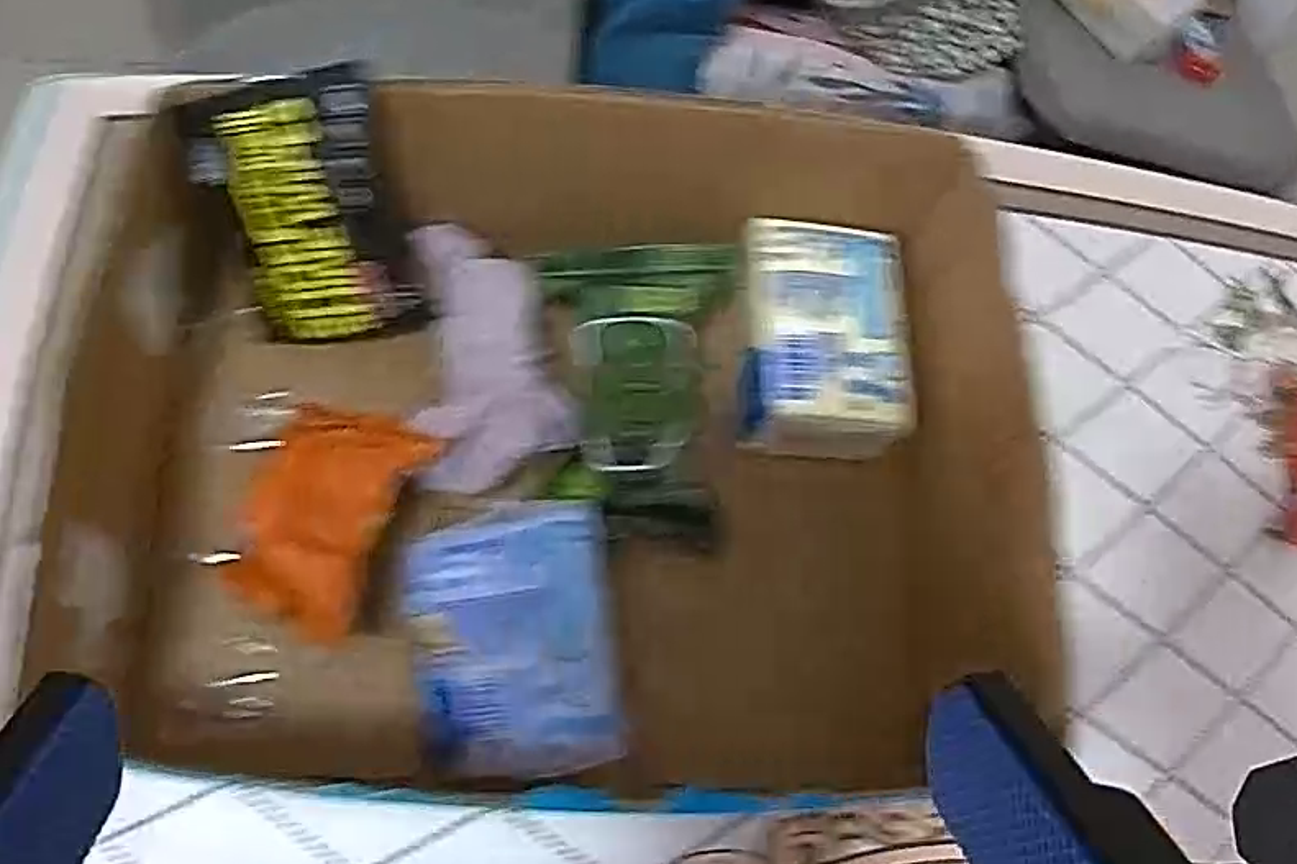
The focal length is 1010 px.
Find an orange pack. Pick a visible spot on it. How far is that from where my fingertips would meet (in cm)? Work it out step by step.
Where the fingertips would meet: at (519, 648), depth: about 13.1 cm
Orange pack: at (325, 520), depth: about 35.2 cm
Forward = object depth - fingertip depth = 35.2 - 13.1 = 22.1 cm
Right of the fingertips: about -6.9 cm
Down from the fingertips: about 1.3 cm
Total distance = sqrt(forward^2 + right^2 + down^2) = sqrt(22.1^2 + (-6.9)^2 + 1.3^2) = 23.2 cm
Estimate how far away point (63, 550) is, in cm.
30.7
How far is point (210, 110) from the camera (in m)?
0.368
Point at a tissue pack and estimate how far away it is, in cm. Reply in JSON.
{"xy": [825, 340], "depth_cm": 39.2}
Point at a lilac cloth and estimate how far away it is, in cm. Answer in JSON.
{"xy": [497, 356], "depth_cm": 39.7}
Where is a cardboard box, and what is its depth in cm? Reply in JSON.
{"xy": [841, 668], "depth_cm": 38.5}
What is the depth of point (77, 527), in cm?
32.0
